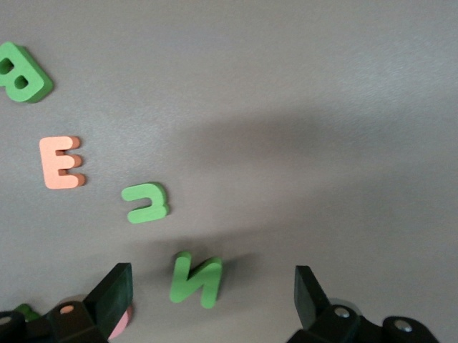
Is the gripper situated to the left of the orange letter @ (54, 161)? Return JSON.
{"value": false}
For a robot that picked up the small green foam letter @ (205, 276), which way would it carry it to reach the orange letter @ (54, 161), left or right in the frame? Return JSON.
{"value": "left"}
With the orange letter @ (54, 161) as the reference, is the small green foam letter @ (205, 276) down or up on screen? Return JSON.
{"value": "down"}
